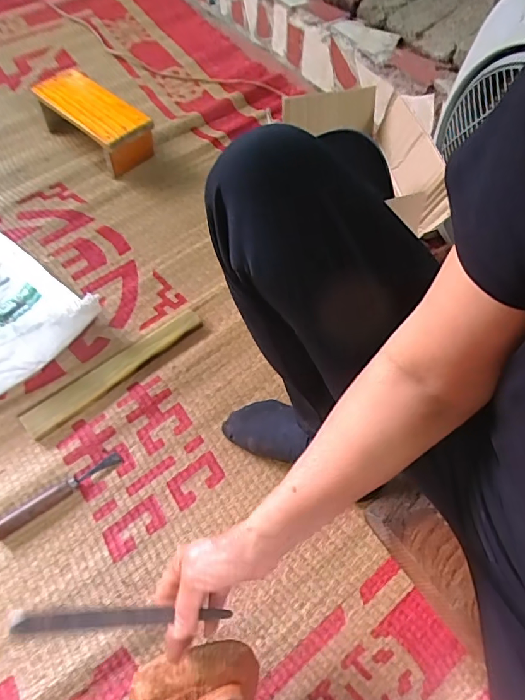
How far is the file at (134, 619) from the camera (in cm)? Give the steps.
Opposite edges: (11, 624), (228, 610)
Physical span ≈ 19.8 cm
Span in pixels = √((228 − 11)² + (624 − 610)²) = 217 px
Focal length ≈ 460 px
Depth = focal length × physical span / span in pixels = 460 × 19.8 / 217 = 42.0 cm
